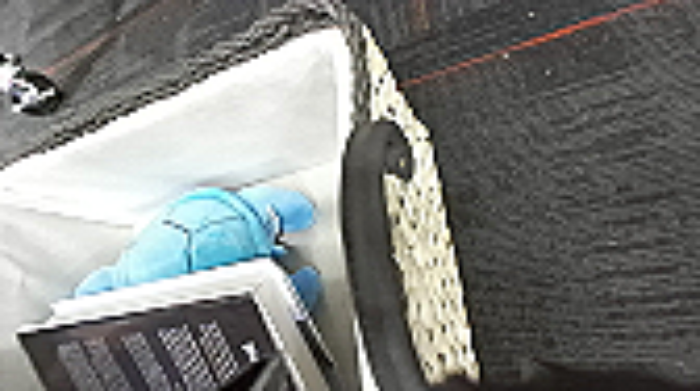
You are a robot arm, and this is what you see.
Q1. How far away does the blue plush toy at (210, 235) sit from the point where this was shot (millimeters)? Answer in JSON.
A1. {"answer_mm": 303}

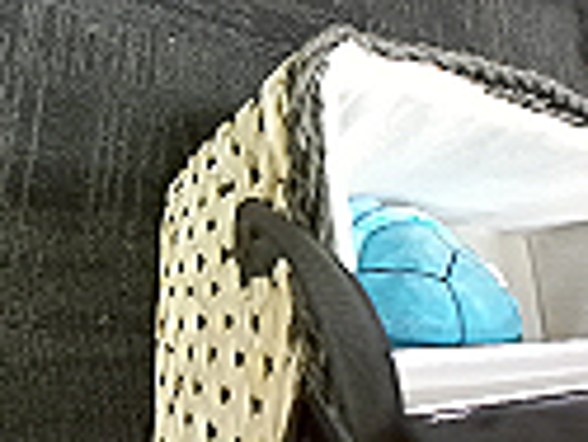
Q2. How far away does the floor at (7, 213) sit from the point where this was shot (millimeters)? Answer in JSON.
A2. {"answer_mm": 243}

